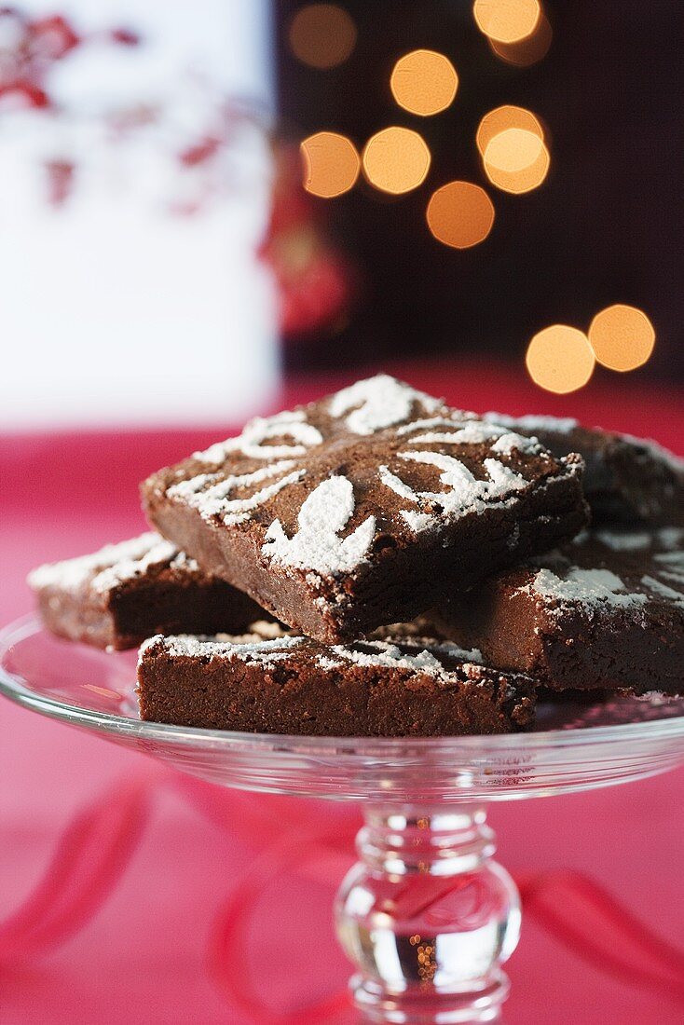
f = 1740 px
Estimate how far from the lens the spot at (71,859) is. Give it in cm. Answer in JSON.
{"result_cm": 49}
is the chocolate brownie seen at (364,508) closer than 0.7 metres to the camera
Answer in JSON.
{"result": true}
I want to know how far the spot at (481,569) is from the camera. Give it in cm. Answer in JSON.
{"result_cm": 36}
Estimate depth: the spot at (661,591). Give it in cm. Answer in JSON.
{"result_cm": 36}
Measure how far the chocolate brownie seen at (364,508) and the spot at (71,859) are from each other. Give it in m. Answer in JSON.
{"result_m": 0.19}
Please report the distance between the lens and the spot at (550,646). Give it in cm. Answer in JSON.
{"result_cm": 34}
